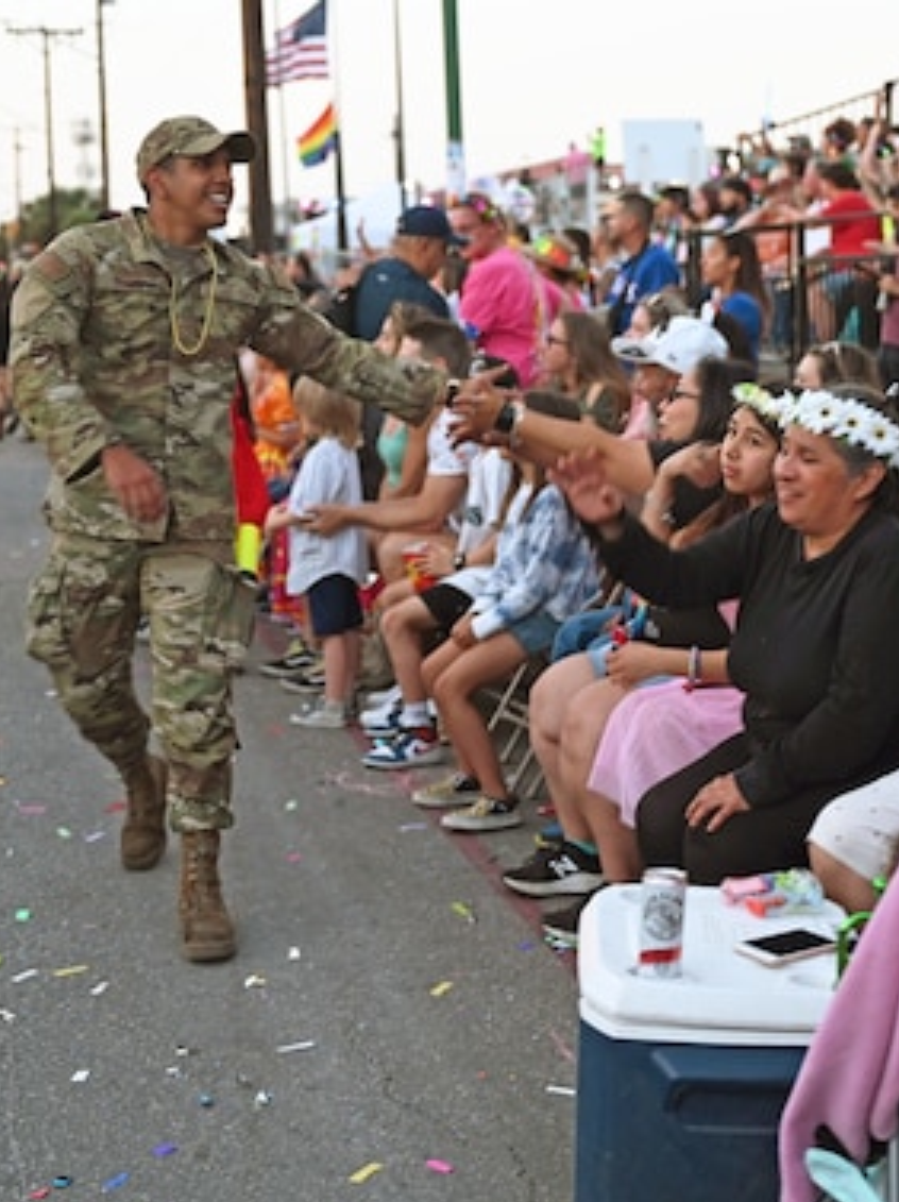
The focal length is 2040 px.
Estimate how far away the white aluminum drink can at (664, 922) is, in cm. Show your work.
Edge pixels: (665, 868), (657, 975)
Real span ~ 18.6 cm
Apparent span = sqrt((665 - 657)**2 + (975 - 868)**2) = 107 px
Depth = focal length * real span / apparent span = 2040 * 18.6 / 107 = 354.6 cm
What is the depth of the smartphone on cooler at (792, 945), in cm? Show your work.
Edge pixels: (745, 957), (833, 938)
Real span ~ 16.0 cm
Apparent span = sqrt((833 - 745)**2 + (957 - 938)**2) = 90 px
Depth = focal length * real span / apparent span = 2040 * 16.0 / 90 = 362.7 cm
